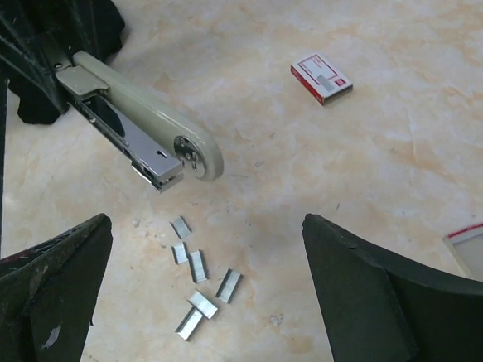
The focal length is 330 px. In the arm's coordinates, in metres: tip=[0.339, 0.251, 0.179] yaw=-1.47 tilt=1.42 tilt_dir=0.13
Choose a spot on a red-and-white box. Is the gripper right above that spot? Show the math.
Red-and-white box: at (314, 71)
Going straight down, the gripper lands at: (246, 294)
Error right in the image ≈ 0.094 m
Error up in the image ≈ 0.240 m
Image right, in the arm's axes = (cos(yaw), sin(yaw)) = (cos(-1.47), sin(-1.47)) = (0.101, -0.995)
Image up, in the arm's axes = (-sin(yaw), cos(yaw)) = (0.995, 0.101)
Move = error right × image right + error up × image up = 0.094 × (0.101, -0.995) + 0.240 × (0.995, 0.101) = (0.248, -0.069) m
Target = tip + move = (0.339, 0.251) + (0.248, -0.069) = (0.587, 0.182) m
Distance to move = √(0.248² + (-0.069)²) = 0.257 m
Lined up (within 0.02 m)? 0.257 ≥ 0.02, so no
